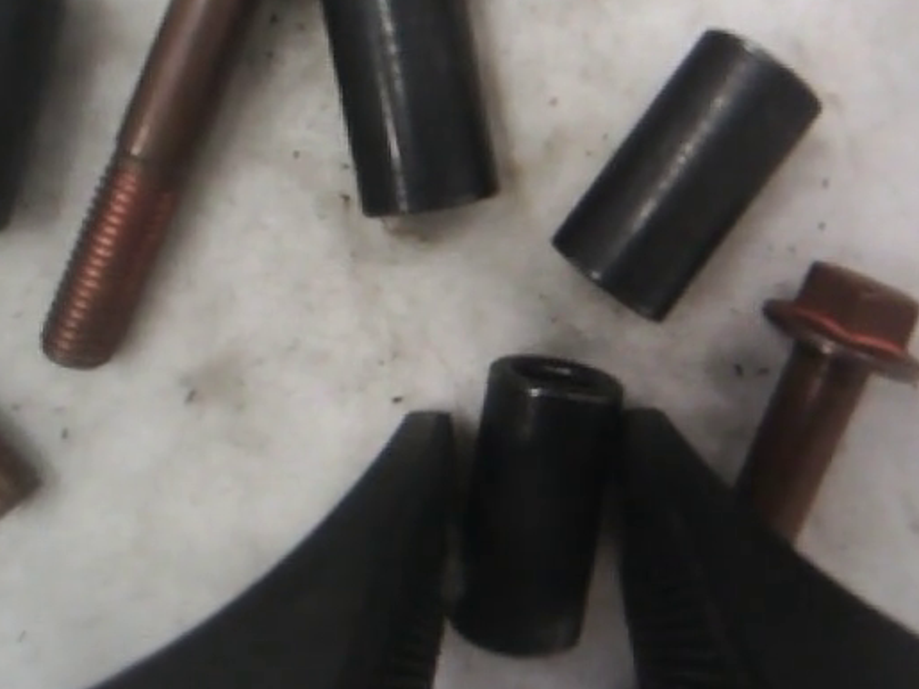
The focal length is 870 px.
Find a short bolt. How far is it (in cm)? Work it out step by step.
Position in the image: (825, 377)
Edges: (737, 479), (885, 286)
Span in the image = sqrt((885 - 737)**2 + (479 - 286)**2) = 243 px
True span ~ 3.3 cm
Distance from the camera = focal length * true span / span in the image = 870 * 3.3 / 243 = 11.8 cm
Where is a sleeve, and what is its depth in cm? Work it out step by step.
Position in the image: (532, 538)
Edges: (503, 654), (564, 359)
Span in the image = sqrt((564 - 503)**2 + (654 - 359)**2) = 301 px
True span ~ 3.6 cm
Distance from the camera = focal length * true span / span in the image = 870 * 3.6 / 301 = 10.4 cm
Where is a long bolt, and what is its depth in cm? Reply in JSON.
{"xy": [152, 129], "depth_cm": 10.6}
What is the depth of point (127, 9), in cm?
11.3
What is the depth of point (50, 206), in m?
0.116
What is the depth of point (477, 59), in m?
0.115
